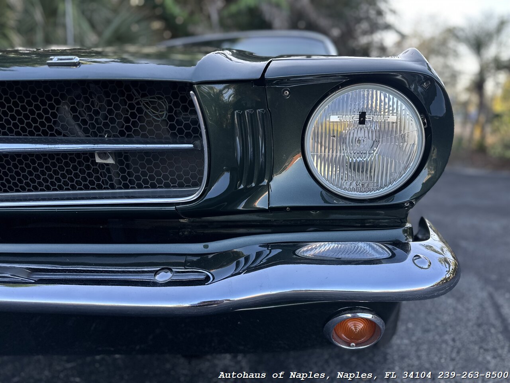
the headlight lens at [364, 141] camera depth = 76.9 centimeters.
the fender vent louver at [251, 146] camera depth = 76.4 centimeters.
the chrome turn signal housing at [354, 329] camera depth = 74.2 centimeters.
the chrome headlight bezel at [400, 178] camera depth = 78.0 centimeters.
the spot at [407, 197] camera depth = 78.4 centimeters.
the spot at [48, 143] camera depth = 77.4 centimeters.
